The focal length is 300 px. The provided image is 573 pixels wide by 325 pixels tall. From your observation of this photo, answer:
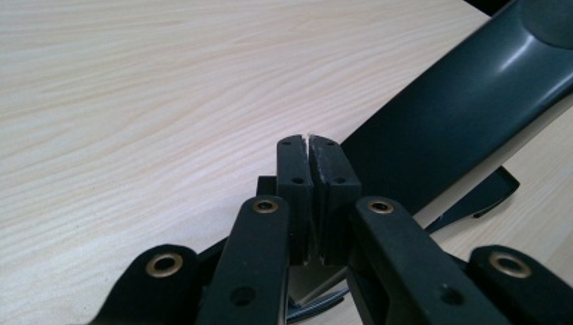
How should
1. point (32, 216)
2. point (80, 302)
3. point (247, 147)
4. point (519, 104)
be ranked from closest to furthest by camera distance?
point (519, 104) → point (80, 302) → point (32, 216) → point (247, 147)

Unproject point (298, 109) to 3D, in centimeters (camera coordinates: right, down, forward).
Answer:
(1.1, -4.8, 27.5)

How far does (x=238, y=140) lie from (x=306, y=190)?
0.17 m

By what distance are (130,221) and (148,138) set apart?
0.07 metres

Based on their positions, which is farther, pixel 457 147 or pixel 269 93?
pixel 269 93

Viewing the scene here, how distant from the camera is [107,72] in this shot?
261mm

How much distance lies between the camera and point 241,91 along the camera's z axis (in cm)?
27.6

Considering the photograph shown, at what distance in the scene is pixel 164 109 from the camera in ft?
0.81

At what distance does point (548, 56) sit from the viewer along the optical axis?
0.278ft

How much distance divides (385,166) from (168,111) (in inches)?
7.93

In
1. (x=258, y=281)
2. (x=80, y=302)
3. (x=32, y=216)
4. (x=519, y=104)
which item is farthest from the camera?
(x=32, y=216)

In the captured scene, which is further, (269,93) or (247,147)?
(269,93)

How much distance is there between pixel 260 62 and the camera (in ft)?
1.00

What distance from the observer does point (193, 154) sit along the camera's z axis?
8.93 inches

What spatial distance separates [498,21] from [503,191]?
0.20 meters

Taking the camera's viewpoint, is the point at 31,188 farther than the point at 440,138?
Yes

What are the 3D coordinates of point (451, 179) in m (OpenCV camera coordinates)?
(0.050, 0.005, 0.091)

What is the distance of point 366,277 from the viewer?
3.04 inches

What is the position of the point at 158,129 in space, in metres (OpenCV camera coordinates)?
(-0.101, -0.026, 0.235)

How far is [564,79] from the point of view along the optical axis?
8.3 centimetres

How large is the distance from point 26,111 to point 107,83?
2.35 inches

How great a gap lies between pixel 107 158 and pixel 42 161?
40 millimetres

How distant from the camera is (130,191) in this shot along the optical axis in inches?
7.89
